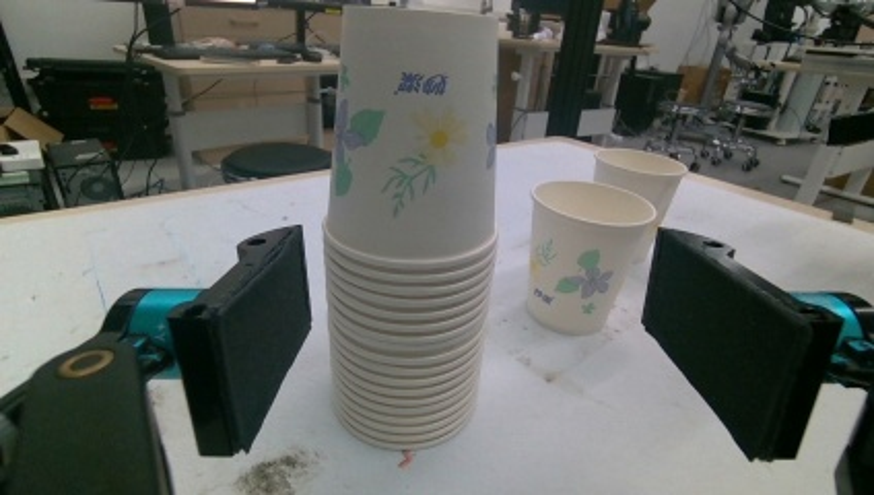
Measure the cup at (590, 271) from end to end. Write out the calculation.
Physical size ≈ 9.7 cm
Edge pixels: (587, 332), (595, 183)
Size in the image = √((595 - 587)² + (332 - 183)²) = 149 px
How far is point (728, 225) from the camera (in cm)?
46.6
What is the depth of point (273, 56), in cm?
153.7
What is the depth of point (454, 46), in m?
0.13
